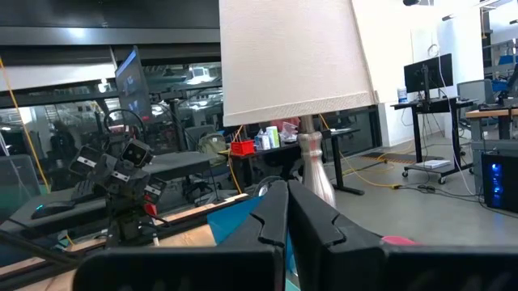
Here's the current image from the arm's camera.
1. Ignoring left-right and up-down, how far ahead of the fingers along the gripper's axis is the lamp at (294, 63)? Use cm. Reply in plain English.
21.4 cm.
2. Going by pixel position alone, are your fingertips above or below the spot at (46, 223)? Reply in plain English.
In the image, the fingertips are above the spot at (46, 223).
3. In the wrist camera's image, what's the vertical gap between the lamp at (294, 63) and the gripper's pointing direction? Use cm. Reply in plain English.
Offset is 3.9 cm up.
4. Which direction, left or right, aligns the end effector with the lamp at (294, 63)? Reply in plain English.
My answer: right.
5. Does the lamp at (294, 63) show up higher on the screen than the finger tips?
Yes.
